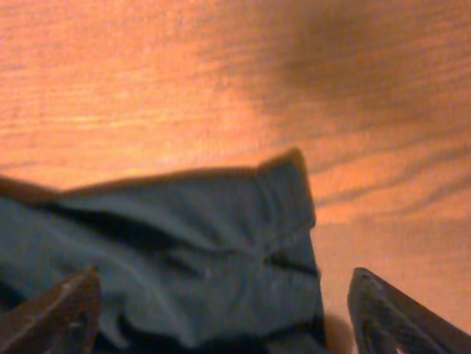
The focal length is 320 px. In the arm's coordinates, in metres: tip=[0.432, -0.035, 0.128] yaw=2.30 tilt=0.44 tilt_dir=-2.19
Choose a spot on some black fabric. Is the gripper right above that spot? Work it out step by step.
Black fabric: pixel (193, 241)
Where the gripper would land: (244, 224)
Offset right in the picture ≈ -0.038 m
Offset up in the picture ≈ -0.012 m
Picture right, in the arm's axes = (cos(yaw), sin(yaw)) = (cos(2.30), sin(2.30)) = (-0.666, 0.746)
Picture up, in the arm's axes = (-sin(yaw), cos(yaw)) = (-0.746, -0.666)
Move = offset right × picture right + offset up × picture up = -0.038 × (-0.666, 0.746) + (-0.012) × (-0.746, -0.666) = (0.034, -0.020) m
Target = tip + move = (0.432, -0.035) + (0.034, -0.020) = (0.466, -0.055) m
Length of the move = √(0.034² + (-0.020)²) = 0.039 m
Lined up (within 0.02 m)? 0.039 ≥ 0.02, so no
